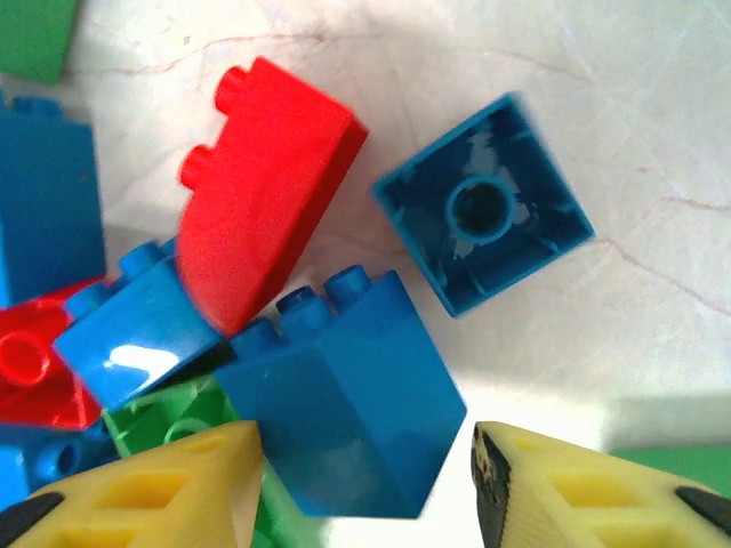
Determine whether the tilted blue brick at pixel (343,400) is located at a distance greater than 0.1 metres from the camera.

no

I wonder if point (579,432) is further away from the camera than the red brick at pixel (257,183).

yes

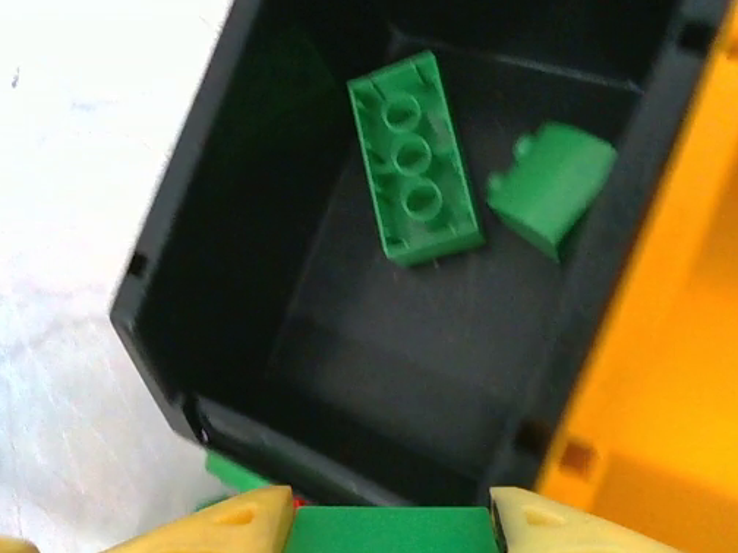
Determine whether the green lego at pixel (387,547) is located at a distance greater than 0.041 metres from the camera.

yes

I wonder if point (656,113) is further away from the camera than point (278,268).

no

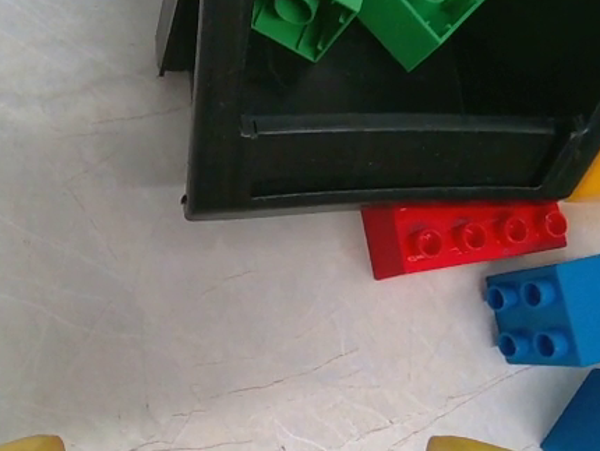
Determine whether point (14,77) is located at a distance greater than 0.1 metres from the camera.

yes

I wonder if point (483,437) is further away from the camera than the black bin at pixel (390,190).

yes

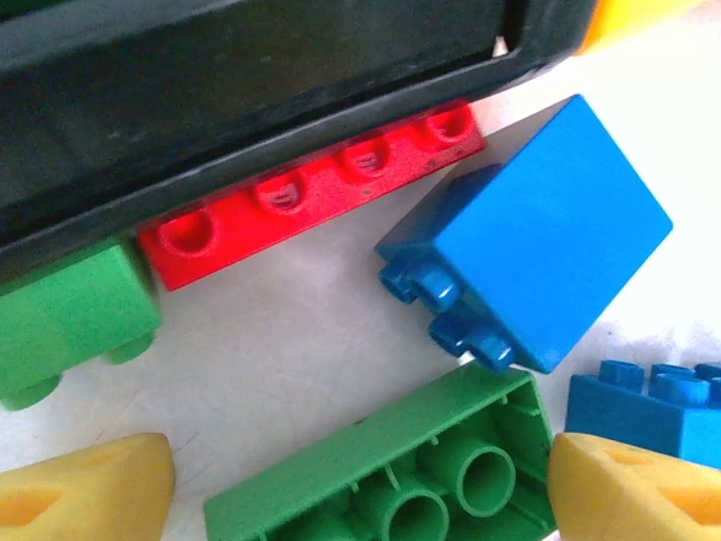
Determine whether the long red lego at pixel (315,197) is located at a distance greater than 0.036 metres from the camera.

yes

